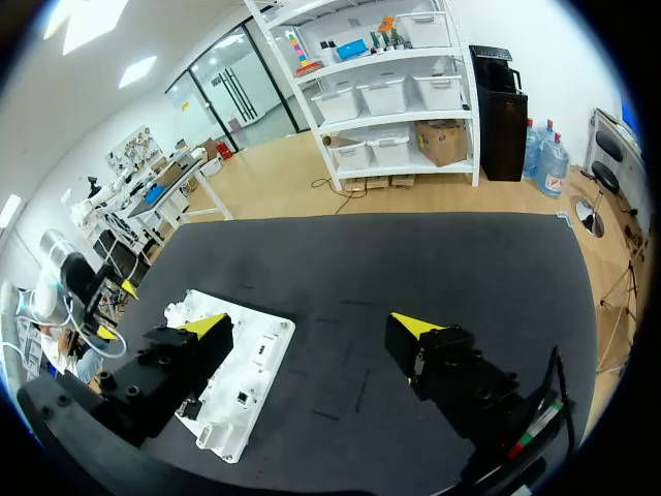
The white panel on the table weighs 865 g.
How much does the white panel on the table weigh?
865 g
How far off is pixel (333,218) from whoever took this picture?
431 mm
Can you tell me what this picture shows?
A wide-angle view of a workshop or lab shows two black gripper fingers with yellow tips over a dark grey table with a white plastic panel on it, with storage shelves, water bottles and robot equipment in the background.
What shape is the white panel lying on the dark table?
It is roughly rectangular.
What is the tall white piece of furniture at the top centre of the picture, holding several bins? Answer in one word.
Shelf
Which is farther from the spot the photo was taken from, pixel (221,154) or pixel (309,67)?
Pixel (221,154)
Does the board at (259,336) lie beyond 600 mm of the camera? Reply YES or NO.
NO
